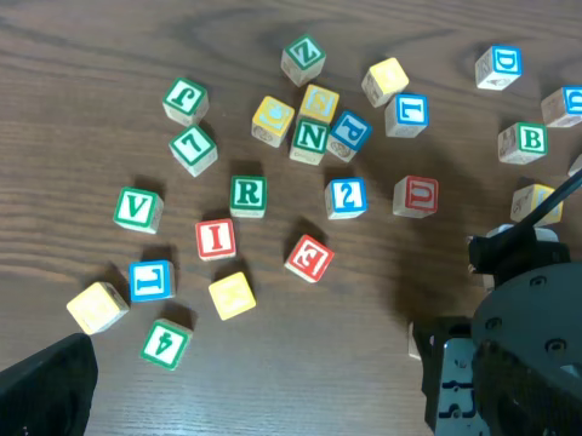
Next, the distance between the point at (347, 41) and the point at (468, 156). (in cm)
17.1
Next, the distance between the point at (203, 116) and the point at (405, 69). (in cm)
21.4
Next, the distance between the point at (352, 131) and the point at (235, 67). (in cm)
13.5
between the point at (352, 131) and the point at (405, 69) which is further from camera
point at (405, 69)
